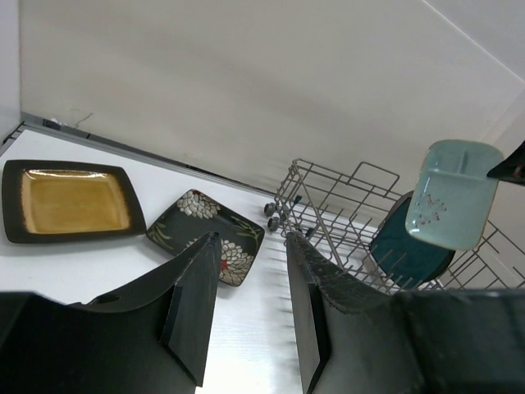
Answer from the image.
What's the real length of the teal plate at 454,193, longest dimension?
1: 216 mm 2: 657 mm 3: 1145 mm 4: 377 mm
1

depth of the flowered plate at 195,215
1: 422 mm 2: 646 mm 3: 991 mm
2

